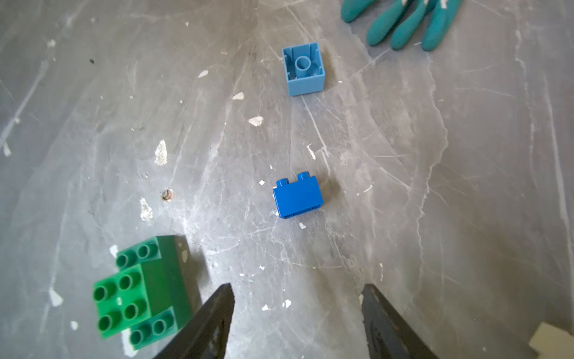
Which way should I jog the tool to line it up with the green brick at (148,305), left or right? left
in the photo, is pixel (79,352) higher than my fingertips no
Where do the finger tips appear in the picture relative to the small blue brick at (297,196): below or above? below
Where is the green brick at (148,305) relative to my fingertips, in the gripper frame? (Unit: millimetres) left: 91, down: 33, forward: 17
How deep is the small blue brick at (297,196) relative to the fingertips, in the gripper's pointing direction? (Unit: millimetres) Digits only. 59
